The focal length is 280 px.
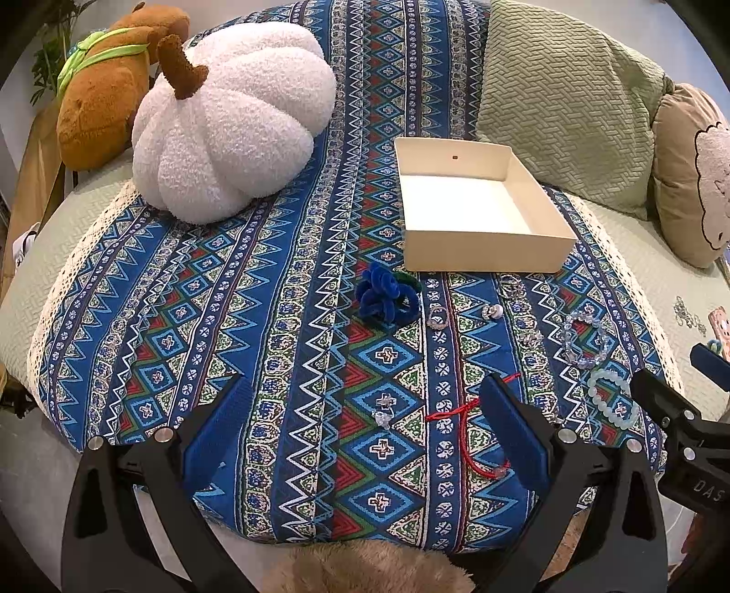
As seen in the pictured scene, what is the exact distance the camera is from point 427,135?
40.4 cm

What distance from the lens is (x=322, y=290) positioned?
0.807 ft

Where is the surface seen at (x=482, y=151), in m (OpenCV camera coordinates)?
(0.164, -0.202, 0.327)

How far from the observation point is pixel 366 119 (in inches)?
15.60

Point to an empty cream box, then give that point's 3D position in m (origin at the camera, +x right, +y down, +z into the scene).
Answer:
(479, 205), at (0.144, -0.115, 0.317)

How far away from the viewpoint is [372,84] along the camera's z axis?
367 millimetres

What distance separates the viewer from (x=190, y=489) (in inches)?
2.04

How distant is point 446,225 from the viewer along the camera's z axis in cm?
29.5

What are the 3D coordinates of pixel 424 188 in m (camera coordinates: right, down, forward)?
(0.080, -0.142, 0.342)

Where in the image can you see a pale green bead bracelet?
(612, 402)

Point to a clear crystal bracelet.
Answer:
(583, 337)

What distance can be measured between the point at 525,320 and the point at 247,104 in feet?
1.160

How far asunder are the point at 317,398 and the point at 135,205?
0.409 m

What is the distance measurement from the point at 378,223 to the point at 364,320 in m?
0.129

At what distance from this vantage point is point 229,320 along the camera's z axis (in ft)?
0.760

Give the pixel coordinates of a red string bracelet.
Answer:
(470,433)

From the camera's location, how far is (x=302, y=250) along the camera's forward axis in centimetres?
28.4

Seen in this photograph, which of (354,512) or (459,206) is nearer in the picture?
(354,512)

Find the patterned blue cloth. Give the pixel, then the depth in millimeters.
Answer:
[273,319], 231 millimeters

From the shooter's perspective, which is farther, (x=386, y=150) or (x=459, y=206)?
(x=386, y=150)

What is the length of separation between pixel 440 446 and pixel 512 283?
6.40 inches

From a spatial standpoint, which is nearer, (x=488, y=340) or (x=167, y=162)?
(x=488, y=340)

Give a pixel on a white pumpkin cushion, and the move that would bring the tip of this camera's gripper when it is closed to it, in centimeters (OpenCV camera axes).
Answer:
(227, 136), offset (-14.7, -21.0, 11.4)
